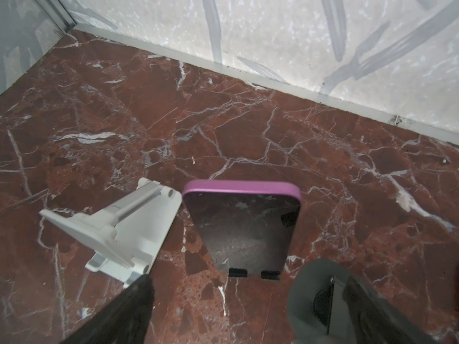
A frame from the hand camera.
If we only count the gripper's forward direction, how far is the purple phone @ column 243, row 214 from the fingertips? Answer: 0.036 m
Is the purple phone @ column 243, row 214 within 0.03 m of the gripper's line of approach? Answer: yes
